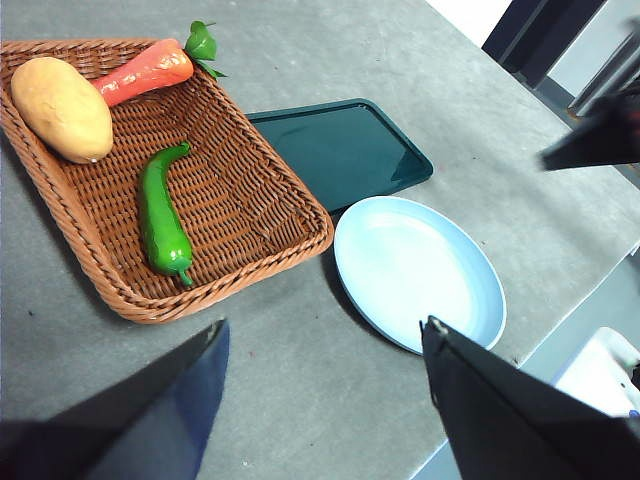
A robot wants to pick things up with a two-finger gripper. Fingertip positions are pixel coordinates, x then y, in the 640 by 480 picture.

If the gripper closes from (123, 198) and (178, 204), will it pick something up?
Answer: Yes

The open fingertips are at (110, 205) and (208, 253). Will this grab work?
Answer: Yes

